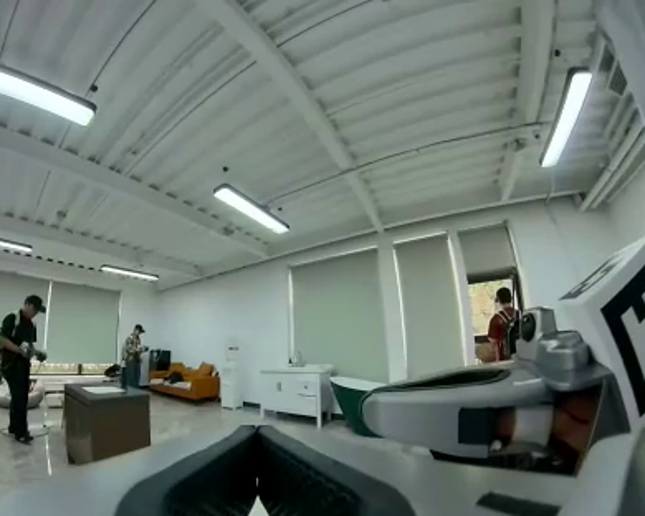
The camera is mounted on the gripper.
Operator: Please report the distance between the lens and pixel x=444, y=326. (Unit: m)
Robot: 3.316
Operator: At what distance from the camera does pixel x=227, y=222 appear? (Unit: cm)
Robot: 337.9
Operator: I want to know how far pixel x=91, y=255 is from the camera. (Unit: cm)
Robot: 336.0
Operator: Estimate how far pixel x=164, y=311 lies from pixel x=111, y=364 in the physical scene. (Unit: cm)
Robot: 177.9
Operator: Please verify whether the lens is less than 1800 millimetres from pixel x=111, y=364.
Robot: no
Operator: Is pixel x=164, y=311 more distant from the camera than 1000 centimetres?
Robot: no
